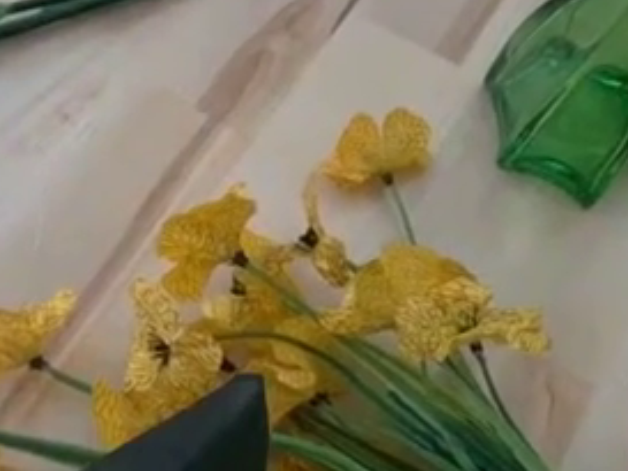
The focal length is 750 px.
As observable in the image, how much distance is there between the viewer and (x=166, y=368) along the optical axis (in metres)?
0.178

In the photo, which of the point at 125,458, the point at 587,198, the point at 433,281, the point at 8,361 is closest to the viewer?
the point at 125,458

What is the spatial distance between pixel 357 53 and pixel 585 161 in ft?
0.280

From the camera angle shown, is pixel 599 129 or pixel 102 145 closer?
pixel 599 129

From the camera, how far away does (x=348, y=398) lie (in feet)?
0.640

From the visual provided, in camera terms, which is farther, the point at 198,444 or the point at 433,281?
the point at 433,281

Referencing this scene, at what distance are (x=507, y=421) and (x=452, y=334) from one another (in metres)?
0.034

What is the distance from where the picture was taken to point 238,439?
8.9 centimetres

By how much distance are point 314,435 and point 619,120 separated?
0.124 meters

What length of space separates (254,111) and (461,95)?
0.070 meters

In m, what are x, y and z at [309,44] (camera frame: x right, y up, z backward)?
(-0.001, 0.064, -0.258)

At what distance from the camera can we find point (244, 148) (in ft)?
0.790

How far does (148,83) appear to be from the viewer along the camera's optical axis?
0.816ft

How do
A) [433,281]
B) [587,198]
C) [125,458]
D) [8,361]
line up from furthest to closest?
[587,198] > [8,361] > [433,281] > [125,458]

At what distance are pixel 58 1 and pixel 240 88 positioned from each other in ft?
0.215

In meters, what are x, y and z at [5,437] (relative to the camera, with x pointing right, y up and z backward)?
(-0.081, -0.054, -0.202)

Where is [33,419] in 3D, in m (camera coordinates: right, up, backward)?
(-0.075, -0.050, -0.205)

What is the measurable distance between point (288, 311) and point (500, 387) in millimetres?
68

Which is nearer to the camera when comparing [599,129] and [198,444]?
[198,444]

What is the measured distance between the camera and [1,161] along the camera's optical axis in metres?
0.235

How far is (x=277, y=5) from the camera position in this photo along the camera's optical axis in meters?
0.264

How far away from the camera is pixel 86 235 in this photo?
22.7 cm

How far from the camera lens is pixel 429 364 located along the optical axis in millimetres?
188
